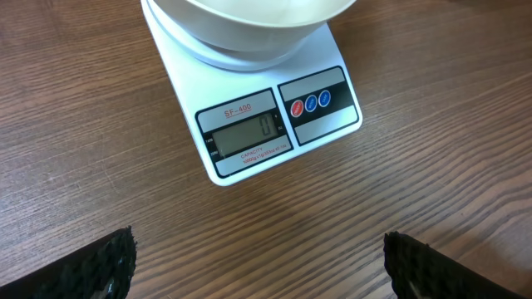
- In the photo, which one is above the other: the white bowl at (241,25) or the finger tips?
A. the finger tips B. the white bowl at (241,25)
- B
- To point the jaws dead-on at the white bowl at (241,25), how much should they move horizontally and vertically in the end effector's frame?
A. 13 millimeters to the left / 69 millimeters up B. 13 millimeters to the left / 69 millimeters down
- A
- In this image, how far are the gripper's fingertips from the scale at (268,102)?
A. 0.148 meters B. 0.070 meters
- A
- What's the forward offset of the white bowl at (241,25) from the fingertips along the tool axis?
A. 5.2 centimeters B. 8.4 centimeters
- B
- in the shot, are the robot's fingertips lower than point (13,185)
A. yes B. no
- A
